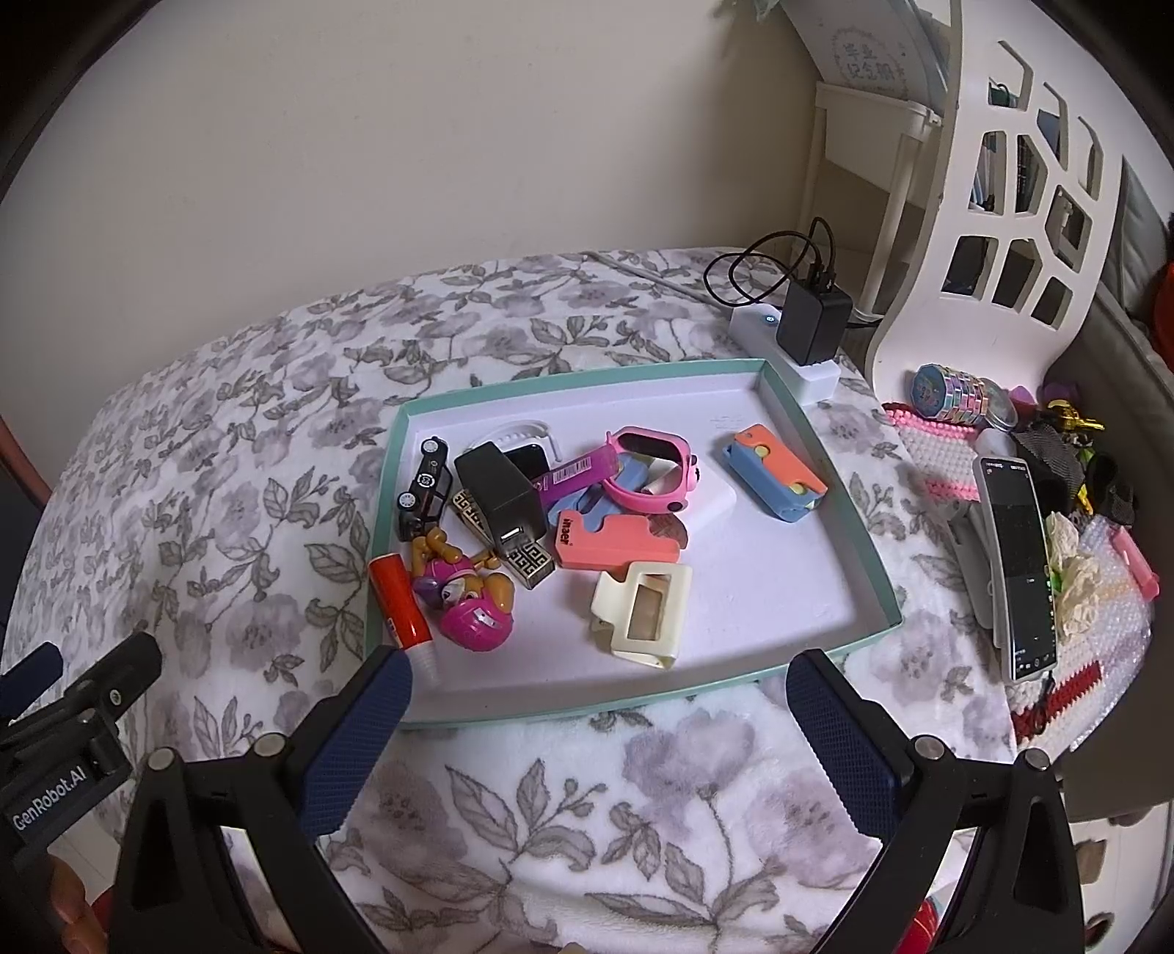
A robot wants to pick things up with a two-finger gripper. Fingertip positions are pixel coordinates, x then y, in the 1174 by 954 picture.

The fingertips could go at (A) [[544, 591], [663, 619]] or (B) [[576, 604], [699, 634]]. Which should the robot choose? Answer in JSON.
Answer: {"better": "B", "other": "finger_hits_object"}

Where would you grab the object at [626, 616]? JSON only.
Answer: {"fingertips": [[576, 605], [697, 631]]}

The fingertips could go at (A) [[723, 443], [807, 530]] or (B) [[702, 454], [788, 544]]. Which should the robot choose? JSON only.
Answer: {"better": "A", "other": "slips"}

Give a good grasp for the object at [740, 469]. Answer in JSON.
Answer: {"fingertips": [[726, 441], [808, 530]]}

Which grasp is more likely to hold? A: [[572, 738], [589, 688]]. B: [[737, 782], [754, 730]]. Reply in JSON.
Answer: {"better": "A", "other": "misses"}

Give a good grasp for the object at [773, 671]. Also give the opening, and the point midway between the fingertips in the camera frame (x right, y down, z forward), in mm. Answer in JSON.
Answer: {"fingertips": [[591, 688], [598, 735]], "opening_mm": 25, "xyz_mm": [0, 99, 214]}

